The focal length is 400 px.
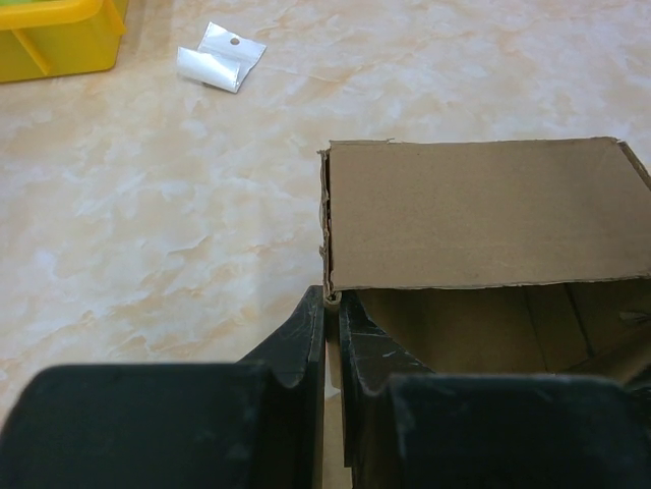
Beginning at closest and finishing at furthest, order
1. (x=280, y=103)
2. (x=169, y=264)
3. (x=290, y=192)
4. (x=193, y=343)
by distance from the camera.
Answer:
(x=193, y=343)
(x=169, y=264)
(x=290, y=192)
(x=280, y=103)

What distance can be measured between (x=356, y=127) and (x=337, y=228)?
0.19 meters

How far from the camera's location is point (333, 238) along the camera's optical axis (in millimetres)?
120

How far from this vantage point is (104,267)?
0.24m

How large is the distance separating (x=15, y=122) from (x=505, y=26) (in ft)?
1.37

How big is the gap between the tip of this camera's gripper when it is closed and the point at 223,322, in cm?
9.8

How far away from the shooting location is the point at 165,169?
0.28m

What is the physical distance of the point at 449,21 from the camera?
35.7 centimetres

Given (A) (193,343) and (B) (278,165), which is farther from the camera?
(B) (278,165)

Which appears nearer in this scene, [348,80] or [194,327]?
[194,327]

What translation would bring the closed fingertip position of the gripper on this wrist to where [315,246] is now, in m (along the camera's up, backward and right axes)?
(0.019, -0.095, -0.010)

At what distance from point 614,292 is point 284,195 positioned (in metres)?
0.19

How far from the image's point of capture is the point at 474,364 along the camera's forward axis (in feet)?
0.62

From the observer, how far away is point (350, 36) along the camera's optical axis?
35.2 cm

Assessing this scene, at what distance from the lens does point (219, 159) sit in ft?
0.93

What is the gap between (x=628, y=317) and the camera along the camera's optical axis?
148 millimetres

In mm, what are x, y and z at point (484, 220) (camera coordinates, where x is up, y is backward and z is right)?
(8, -122, 47)

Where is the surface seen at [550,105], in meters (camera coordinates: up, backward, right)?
(0.106, -0.299, 0.167)

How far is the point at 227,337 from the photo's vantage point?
218 millimetres

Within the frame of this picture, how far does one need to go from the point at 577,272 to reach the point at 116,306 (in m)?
0.23

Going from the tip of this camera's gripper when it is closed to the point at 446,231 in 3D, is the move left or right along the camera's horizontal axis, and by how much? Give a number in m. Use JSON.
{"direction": "right", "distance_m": 0.034}

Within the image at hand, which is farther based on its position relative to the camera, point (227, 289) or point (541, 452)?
point (227, 289)

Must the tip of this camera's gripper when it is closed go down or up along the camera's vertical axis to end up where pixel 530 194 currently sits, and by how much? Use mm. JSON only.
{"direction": "up", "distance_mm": 36}

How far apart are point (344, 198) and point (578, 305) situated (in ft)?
0.40

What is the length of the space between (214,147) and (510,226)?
23.0 cm

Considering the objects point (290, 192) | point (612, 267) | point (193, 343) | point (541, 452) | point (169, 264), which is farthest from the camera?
point (290, 192)

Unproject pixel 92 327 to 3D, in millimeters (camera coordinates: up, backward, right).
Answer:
(-47, -223, -135)
